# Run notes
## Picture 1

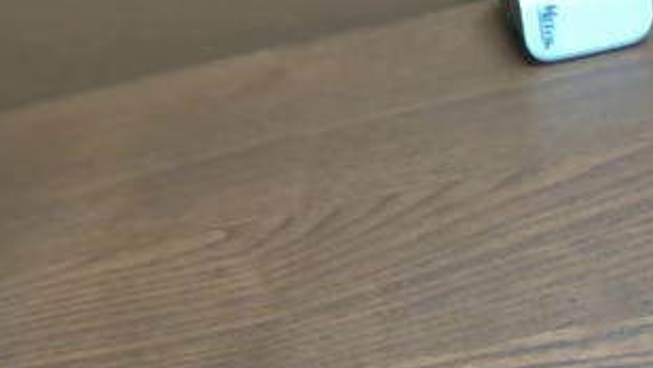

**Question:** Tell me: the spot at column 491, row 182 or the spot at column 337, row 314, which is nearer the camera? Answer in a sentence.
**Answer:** Of the spot at column 491, row 182 and the spot at column 337, row 314, the shallower in depth is the spot at column 337, row 314.

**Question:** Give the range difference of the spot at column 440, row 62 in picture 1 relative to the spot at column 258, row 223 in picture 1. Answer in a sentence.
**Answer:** Along the viewing axis, the spot at column 440, row 62 in picture 1 lies beyond the spot at column 258, row 223 in picture 1 by 4.4 inches.

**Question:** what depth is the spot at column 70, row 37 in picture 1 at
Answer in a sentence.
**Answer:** The distance between the lens and the spot at column 70, row 37 in picture 1 is 25.4 inches.

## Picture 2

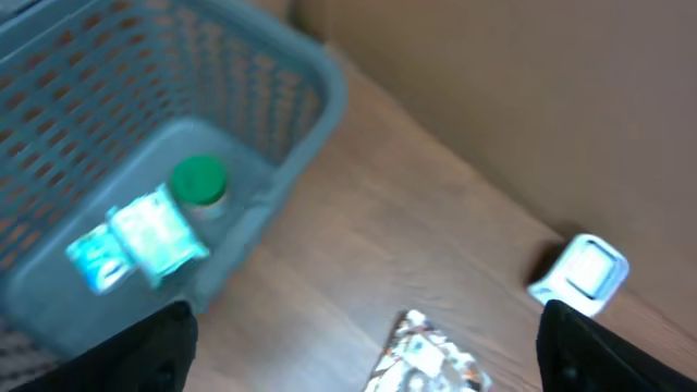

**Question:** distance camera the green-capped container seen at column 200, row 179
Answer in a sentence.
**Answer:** Seen from the camera, the green-capped container seen at column 200, row 179 lies at a depth of 18.0 inches.

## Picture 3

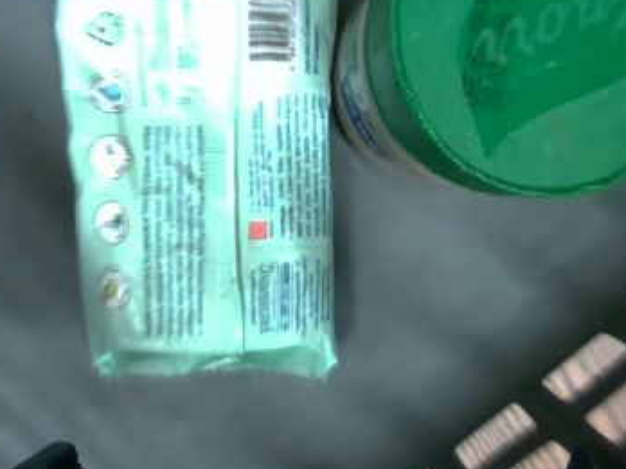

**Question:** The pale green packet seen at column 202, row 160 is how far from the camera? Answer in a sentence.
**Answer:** The camera depth at the pale green packet seen at column 202, row 160 is 6.5 inches.

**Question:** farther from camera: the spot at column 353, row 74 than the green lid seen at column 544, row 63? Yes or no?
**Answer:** yes

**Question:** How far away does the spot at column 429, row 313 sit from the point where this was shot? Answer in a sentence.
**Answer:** The camera sees the spot at column 429, row 313 at a depth of 8.0 inches.

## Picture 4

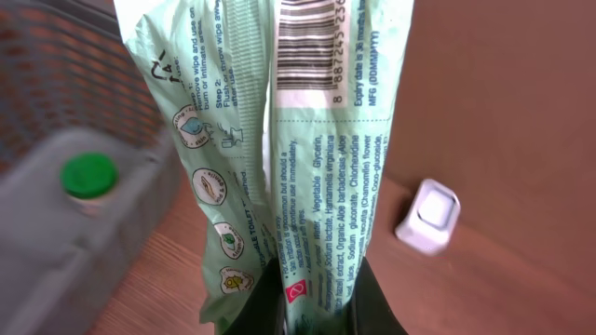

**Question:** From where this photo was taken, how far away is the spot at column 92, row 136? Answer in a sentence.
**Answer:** The depth of the spot at column 92, row 136 is 20.7 inches.

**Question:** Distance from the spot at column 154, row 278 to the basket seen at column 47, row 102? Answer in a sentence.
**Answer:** Going straight from the basket seen at column 47, row 102 to the spot at column 154, row 278 covers 12.6 inches.

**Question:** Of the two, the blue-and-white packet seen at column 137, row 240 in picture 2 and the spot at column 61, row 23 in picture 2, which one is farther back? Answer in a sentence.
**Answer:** When the blue-and-white packet seen at column 137, row 240 in picture 2 and the spot at column 61, row 23 in picture 2 are compared by camera distance, the farther is the blue-and-white packet seen at column 137, row 240 in picture 2.

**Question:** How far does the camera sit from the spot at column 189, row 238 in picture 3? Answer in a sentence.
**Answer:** The distance between the lens and the spot at column 189, row 238 in picture 3 is 6.5 inches.

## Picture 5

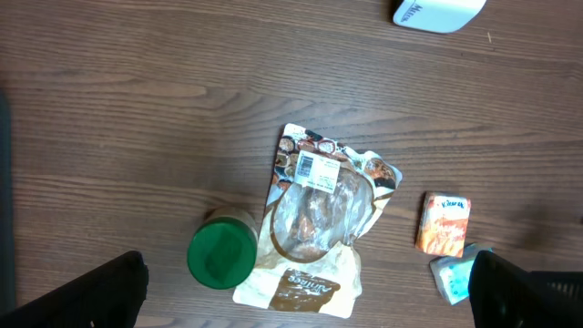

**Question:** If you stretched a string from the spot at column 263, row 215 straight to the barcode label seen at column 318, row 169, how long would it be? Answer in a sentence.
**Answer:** Measured in 3D, the distance from the spot at column 263, row 215 to the barcode label seen at column 318, row 169 is 3.6 inches.

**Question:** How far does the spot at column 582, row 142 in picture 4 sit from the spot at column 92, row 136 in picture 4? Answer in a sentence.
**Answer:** A straight line from the spot at column 92, row 136 in picture 4 to the spot at column 582, row 142 in picture 4 would be 33.0 inches long.

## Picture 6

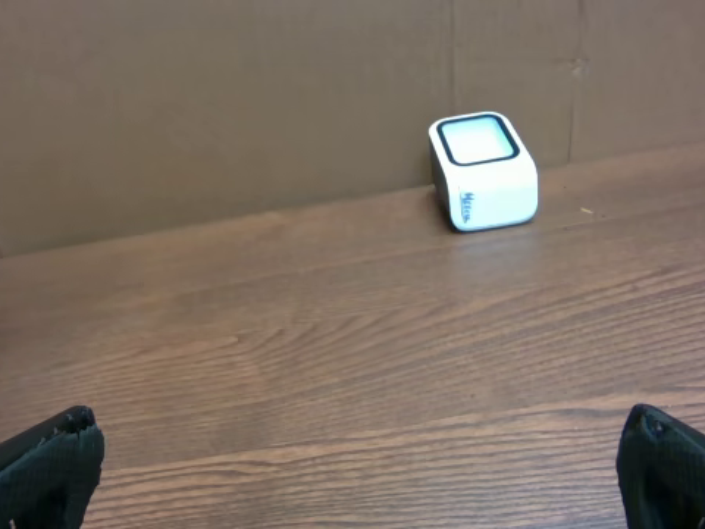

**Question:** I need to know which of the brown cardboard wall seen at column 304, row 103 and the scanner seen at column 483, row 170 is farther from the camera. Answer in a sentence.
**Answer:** Between the brown cardboard wall seen at column 304, row 103 and the scanner seen at column 483, row 170, the more distant from the lens is the brown cardboard wall.

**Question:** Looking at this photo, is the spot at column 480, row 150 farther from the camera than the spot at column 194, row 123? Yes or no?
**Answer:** no

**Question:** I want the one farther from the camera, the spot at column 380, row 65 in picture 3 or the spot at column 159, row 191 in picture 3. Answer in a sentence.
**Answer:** Comparing the spot at column 159, row 191 in picture 3 and the spot at column 380, row 65 in picture 3, the more distant object is the spot at column 159, row 191 in picture 3.

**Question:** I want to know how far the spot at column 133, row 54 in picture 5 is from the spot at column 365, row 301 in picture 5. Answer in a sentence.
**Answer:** The 3D distance between the spot at column 133, row 54 in picture 5 and the spot at column 365, row 301 in picture 5 comes to 16.6 inches.

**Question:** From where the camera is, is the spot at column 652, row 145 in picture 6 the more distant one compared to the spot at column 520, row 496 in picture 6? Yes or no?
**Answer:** yes

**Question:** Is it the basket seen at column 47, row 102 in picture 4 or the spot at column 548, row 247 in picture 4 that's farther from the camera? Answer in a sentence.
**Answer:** Of the basket seen at column 47, row 102 in picture 4 and the spot at column 548, row 247 in picture 4, the one with the larger depth is the spot at column 548, row 247 in picture 4.

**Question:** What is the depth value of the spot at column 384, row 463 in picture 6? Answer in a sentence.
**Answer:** From where the picture was taken, the spot at column 384, row 463 in picture 6 is about 10.9 inches away.

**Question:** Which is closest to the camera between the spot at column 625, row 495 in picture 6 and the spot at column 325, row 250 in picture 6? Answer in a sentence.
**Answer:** Between the spot at column 625, row 495 in picture 6 and the spot at column 325, row 250 in picture 6, the one closer to the camera is the spot at column 625, row 495 in picture 6.

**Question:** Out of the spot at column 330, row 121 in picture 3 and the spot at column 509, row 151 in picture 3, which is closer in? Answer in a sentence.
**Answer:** When the spot at column 330, row 121 in picture 3 and the spot at column 509, row 151 in picture 3 are compared by distance to the camera, the closer is the spot at column 509, row 151 in picture 3.

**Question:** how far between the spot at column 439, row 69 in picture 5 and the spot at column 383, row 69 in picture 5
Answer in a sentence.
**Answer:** The straight-line distance between the spot at column 439, row 69 in picture 5 and the spot at column 383, row 69 in picture 5 is 3.0 inches.

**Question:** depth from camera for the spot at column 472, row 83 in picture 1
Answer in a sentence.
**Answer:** The z-distance from the camera to the spot at column 472, row 83 in picture 1 is 19.1 inches.

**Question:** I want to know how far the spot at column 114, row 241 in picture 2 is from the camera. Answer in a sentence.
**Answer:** Looking through the camera, the spot at column 114, row 241 in picture 2 is about 18.2 inches away.

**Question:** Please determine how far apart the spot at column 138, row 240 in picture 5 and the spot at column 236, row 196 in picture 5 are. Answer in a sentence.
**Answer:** The straight-line distance between the spot at column 138, row 240 in picture 5 and the spot at column 236, row 196 in picture 5 is 5.1 inches.

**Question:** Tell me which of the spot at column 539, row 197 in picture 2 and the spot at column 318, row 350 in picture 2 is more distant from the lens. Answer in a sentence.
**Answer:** Comparing the spot at column 539, row 197 in picture 2 with the spot at column 318, row 350 in picture 2, the object at greater depth is the spot at column 539, row 197 in picture 2.

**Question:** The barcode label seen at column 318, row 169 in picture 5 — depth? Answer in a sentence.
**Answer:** The distance between the lens and the barcode label seen at column 318, row 169 in picture 5 is 13.4 inches.

